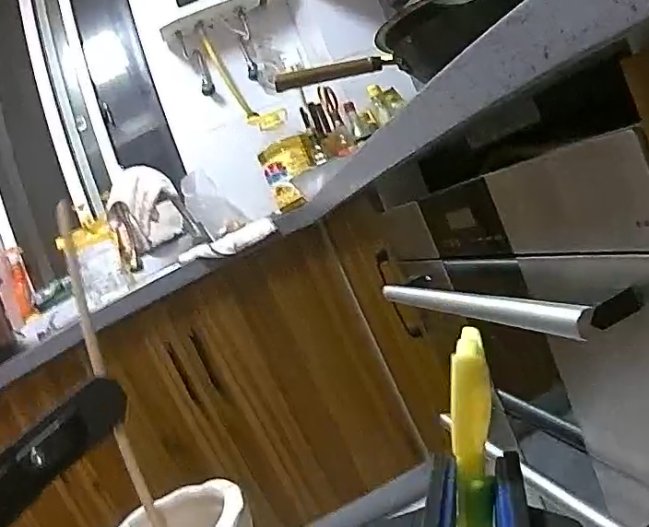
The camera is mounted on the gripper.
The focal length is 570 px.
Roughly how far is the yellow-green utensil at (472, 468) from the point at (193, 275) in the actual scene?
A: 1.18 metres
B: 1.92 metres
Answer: A
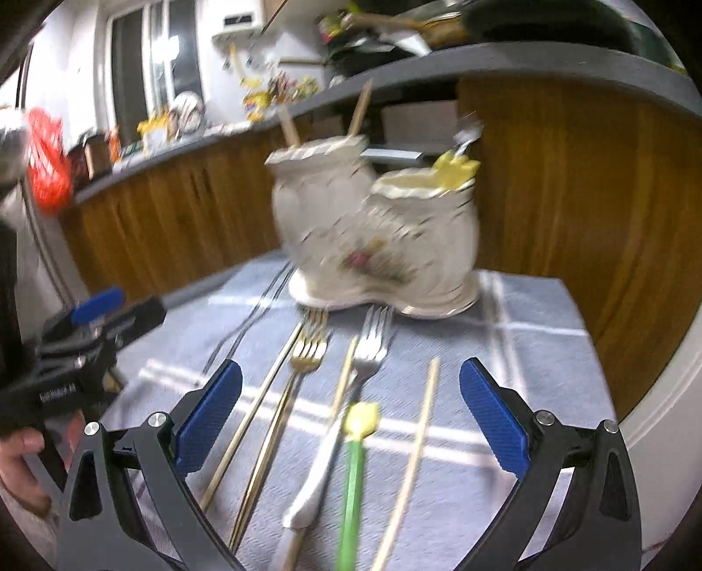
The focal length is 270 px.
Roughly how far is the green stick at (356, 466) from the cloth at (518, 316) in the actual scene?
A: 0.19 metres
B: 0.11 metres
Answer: A
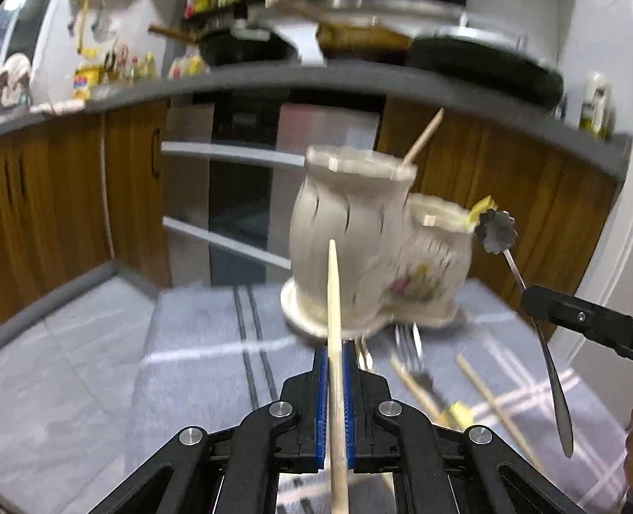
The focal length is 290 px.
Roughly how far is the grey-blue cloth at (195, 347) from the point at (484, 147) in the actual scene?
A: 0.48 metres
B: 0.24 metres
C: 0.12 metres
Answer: A
